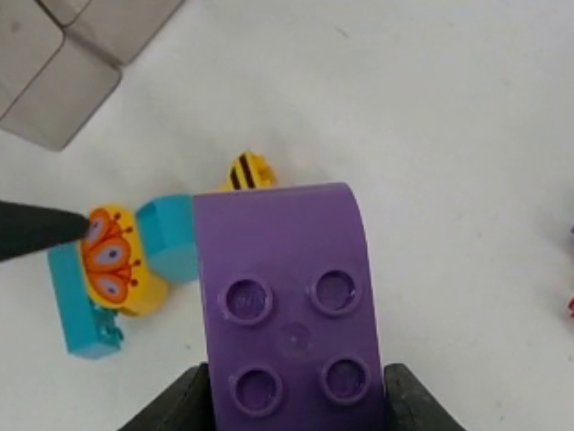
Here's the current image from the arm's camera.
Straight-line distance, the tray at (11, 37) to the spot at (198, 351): 30 cm.
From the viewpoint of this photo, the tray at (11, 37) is 57 cm away.
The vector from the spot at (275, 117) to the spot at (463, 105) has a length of 12 cm.
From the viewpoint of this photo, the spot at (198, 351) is 45 cm away.
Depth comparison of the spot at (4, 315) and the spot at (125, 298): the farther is the spot at (4, 315).
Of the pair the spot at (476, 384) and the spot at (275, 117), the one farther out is the spot at (275, 117).
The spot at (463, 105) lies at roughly 41 cm from the camera.
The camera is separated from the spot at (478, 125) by 41 cm.
